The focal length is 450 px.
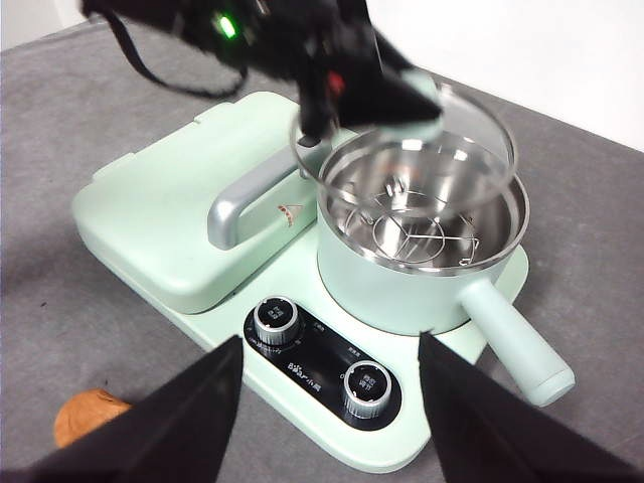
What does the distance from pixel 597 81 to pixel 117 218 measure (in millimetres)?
610

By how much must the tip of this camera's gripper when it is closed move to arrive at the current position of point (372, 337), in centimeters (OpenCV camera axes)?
(3.3, 4.7, 23.3)

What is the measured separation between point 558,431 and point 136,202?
38.5 centimetres

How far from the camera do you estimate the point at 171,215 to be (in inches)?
15.19

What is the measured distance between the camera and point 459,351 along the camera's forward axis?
350 mm

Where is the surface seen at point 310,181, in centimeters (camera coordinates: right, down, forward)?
(-1.8, -5.4, 41.9)

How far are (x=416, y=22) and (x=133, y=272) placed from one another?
1.895 ft

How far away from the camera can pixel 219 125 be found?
0.477 meters

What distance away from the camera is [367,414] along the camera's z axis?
30.9 centimetres

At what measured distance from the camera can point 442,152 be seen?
0.392m

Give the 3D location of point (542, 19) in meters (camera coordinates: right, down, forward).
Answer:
(0.280, -0.291, 0.600)

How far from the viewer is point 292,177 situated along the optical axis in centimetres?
41.0

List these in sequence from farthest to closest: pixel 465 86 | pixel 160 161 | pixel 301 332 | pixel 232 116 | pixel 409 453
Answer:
pixel 465 86, pixel 232 116, pixel 160 161, pixel 301 332, pixel 409 453

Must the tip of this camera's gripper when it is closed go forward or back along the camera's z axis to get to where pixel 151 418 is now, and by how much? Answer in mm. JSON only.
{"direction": "back", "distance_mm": 42}

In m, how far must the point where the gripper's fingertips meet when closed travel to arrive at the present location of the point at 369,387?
0.200

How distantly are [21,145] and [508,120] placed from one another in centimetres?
65.6

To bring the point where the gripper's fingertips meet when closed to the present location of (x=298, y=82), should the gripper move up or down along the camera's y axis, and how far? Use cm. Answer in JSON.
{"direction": "up", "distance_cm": 13.2}

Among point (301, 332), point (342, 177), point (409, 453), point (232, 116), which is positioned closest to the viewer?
point (409, 453)

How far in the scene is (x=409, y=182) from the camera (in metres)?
0.410

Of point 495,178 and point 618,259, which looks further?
point 618,259

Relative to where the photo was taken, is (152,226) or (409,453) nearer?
(409,453)

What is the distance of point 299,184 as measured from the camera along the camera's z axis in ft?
1.350

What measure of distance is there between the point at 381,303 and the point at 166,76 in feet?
1.822

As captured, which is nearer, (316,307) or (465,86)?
(316,307)

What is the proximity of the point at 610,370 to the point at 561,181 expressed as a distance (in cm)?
25.7

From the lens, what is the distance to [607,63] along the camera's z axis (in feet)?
1.924

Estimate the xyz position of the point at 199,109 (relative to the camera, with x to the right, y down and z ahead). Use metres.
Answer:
(-0.186, -0.187, 0.648)
